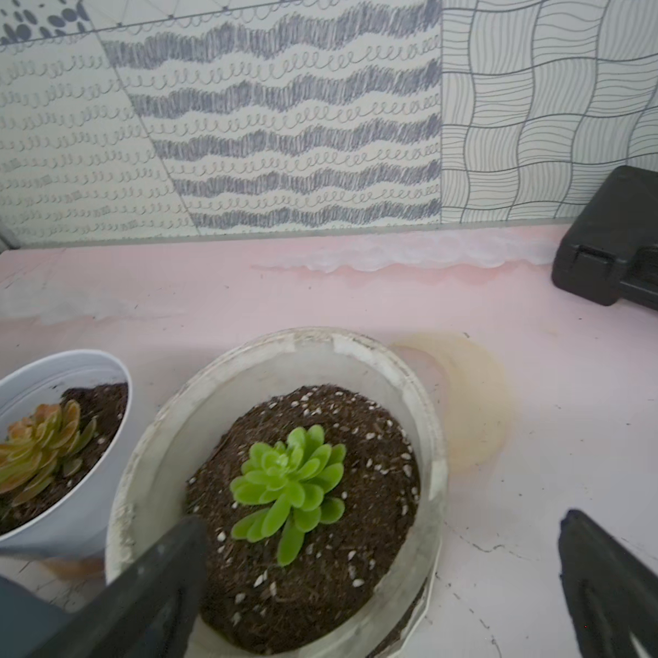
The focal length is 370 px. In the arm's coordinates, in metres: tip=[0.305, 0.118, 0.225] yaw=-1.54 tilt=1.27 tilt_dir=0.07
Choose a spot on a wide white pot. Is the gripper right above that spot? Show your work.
Wide white pot: at (419, 434)
Spot straight below the gripper: (400, 598)
Error right in the picture ≈ 0.012 m
Error up in the picture ≈ 0.069 m
Picture right, in the arm's axes = (cos(yaw), sin(yaw)) = (cos(-1.54), sin(-1.54)) = (0.031, -1.000)
Picture up, in the arm's axes = (-sin(yaw), cos(yaw)) = (1.000, 0.031)
Move = error right × picture right + error up × picture up = 0.012 × (0.031, -1.000) + 0.069 × (1.000, 0.031) = (0.069, -0.010) m
New position = tip + move = (0.305, 0.118) + (0.069, -0.010) = (0.374, 0.108) m
Length of the move = √(0.069² + (-0.010)²) = 0.070 m
Lined up (within 0.02 m)? 0.070 ≥ 0.02, so no
